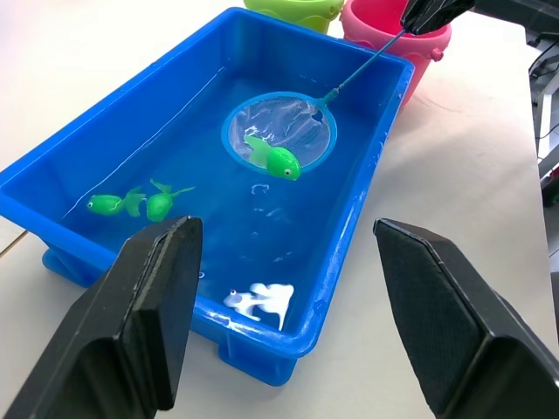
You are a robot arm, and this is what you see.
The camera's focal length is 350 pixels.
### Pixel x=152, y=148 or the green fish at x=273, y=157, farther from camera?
Pixel x=152, y=148

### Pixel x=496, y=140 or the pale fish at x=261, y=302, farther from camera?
Pixel x=496, y=140

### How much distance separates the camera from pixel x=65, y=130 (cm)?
19.9 centimetres

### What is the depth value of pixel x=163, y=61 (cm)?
25.3 centimetres

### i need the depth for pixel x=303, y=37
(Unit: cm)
30.3 centimetres

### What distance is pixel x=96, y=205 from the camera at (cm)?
21.9 centimetres

